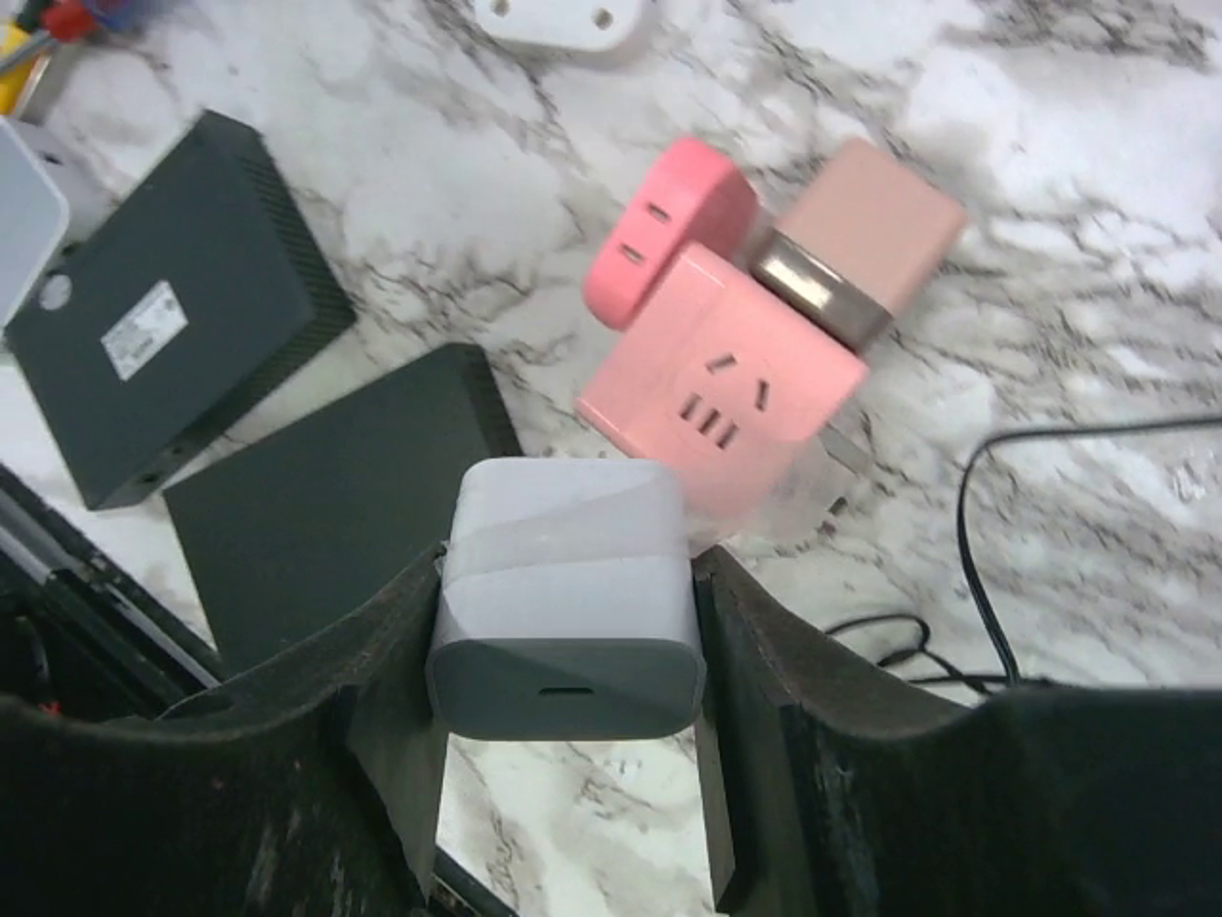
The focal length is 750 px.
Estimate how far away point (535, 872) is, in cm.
30.4
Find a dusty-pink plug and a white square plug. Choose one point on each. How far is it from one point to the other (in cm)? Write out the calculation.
Dusty-pink plug: pixel (860, 239), depth ~ 19.7 cm
White square plug: pixel (558, 593), depth ~ 11.3 cm
Gap across the image ~ 10.7 cm
Depth gap = 19.7 - 11.3 = 8.4 cm
Distance = sqrt(gap across the image**2 + depth gap**2) = sqrt(10.7**2 + 8.4**2) = 13.6 cm
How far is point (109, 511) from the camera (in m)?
0.368
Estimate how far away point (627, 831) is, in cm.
28.8
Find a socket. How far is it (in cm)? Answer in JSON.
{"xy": [716, 392], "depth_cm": 20.2}
